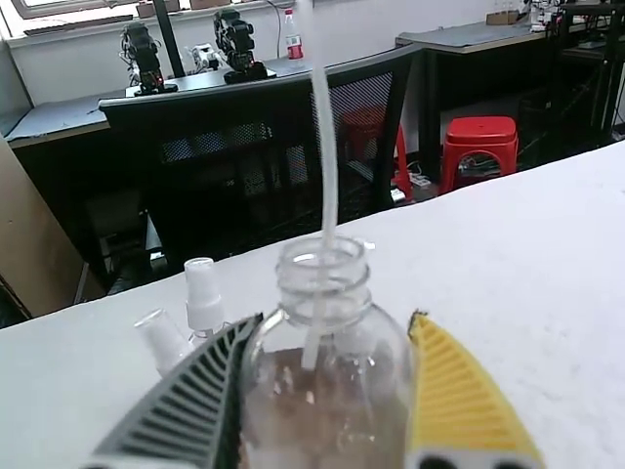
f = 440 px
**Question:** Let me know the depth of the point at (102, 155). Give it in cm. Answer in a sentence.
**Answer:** The point at (102, 155) is at a depth of 149.0 centimeters.

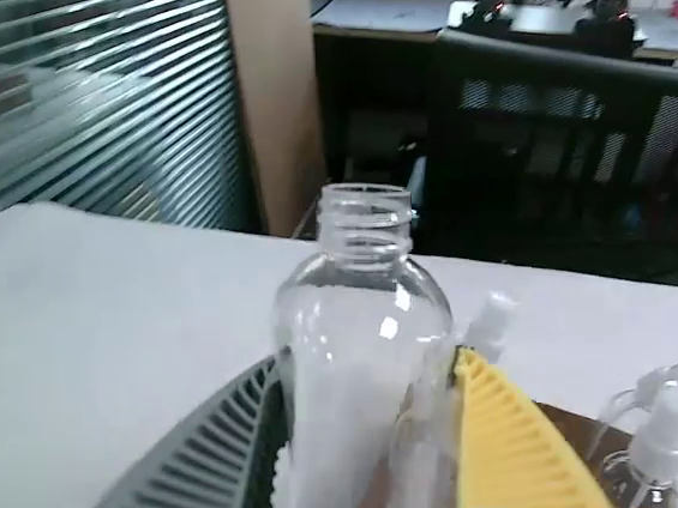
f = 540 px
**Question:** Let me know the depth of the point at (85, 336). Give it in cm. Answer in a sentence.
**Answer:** The point at (85, 336) is at a depth of 38.8 centimeters.

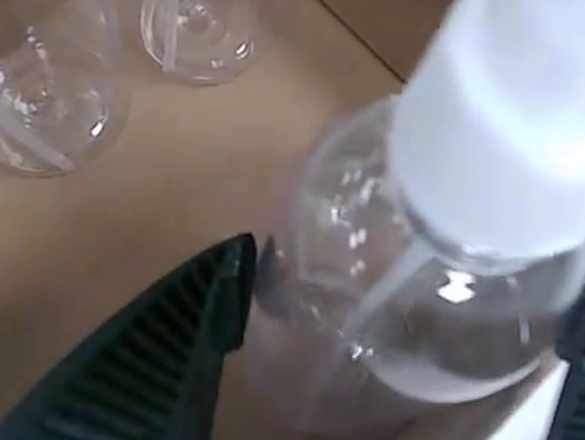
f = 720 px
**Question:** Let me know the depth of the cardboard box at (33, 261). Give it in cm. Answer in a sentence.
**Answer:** The cardboard box at (33, 261) is at a depth of 18.7 centimeters.

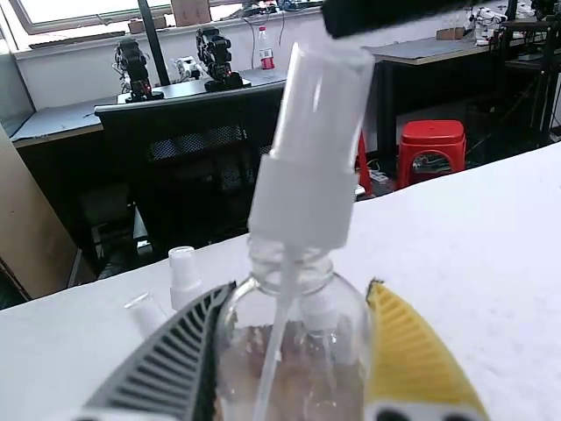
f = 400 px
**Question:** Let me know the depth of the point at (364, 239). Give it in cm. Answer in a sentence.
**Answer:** The point at (364, 239) is at a depth of 45.1 centimeters.

